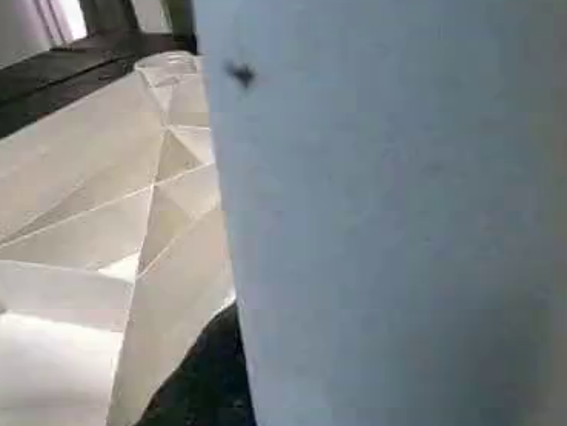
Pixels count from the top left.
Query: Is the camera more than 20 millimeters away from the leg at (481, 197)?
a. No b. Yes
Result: b. Yes
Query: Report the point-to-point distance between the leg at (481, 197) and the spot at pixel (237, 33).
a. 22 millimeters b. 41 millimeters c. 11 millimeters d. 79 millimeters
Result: a. 22 millimeters
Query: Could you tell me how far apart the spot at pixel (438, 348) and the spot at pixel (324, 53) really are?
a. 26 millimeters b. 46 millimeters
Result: a. 26 millimeters
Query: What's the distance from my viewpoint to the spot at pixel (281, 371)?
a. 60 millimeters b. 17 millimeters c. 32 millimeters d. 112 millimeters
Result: a. 60 millimeters
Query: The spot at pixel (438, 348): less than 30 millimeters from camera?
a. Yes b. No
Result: b. No
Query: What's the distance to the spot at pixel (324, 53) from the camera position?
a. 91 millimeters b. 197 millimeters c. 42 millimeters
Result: c. 42 millimeters
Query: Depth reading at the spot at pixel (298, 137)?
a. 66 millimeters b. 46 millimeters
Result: b. 46 millimeters
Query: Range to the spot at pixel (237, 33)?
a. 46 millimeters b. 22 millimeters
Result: a. 46 millimeters
